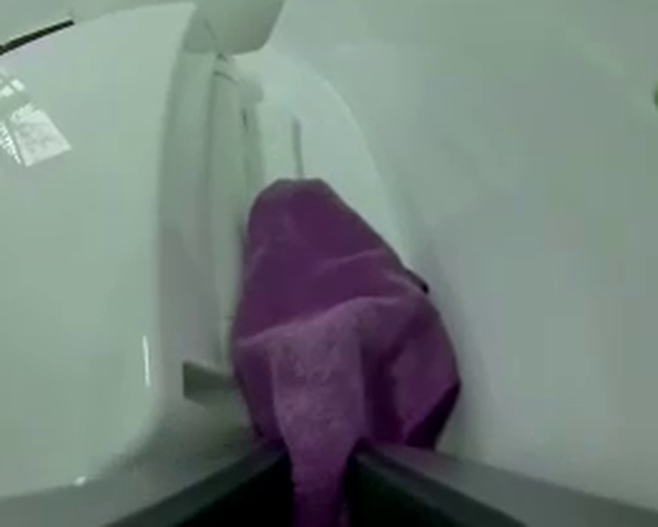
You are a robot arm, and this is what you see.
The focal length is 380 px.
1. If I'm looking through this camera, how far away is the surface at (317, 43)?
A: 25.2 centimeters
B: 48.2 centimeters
A: 25.2 centimeters
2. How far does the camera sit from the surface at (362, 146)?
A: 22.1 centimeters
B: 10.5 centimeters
A: 22.1 centimeters
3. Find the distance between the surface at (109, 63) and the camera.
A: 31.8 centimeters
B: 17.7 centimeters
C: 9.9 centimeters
B: 17.7 centimeters
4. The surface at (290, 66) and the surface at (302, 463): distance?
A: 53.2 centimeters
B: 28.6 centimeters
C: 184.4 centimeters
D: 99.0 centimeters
B: 28.6 centimeters
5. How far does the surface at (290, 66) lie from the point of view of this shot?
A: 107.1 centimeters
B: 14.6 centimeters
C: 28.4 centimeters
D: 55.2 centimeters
C: 28.4 centimeters
